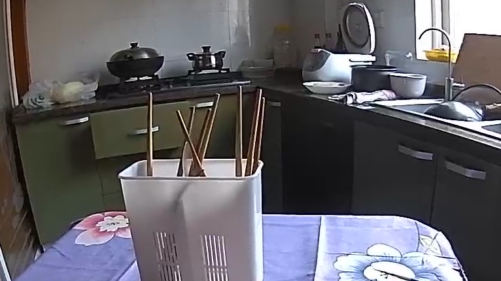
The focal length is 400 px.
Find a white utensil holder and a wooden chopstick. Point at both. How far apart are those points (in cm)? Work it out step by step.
White utensil holder: at (195, 229), depth ≈ 40.3 cm
Wooden chopstick: at (195, 156), depth ≈ 43.0 cm
Gap across the image ≈ 7.6 cm
Depth gap = 43.0 - 40.3 = 2.7 cm
Total distance = √(gap across the image² + depth gap²) = √(7.6² + 2.7²) = 8.1 cm
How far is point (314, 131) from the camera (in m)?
1.575
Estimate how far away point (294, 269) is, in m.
0.510
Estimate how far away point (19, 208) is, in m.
1.772
